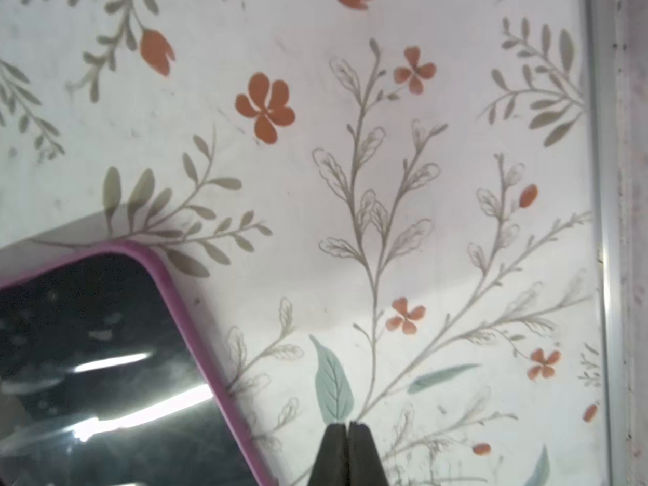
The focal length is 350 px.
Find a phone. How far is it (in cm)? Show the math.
Pixel: (66, 365)
Edges: (5, 482), (218, 374)
Span in pixels = sqrt((218 - 5)**2 + (482 - 374)**2) = 239 px
Actual span ~ 7.5 cm
Distance from the camera = focal length * actual span / span in pixels = 350 * 7.5 / 239 = 11.0 cm
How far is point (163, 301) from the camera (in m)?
0.109
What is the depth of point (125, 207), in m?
0.103
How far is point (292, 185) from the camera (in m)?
0.109
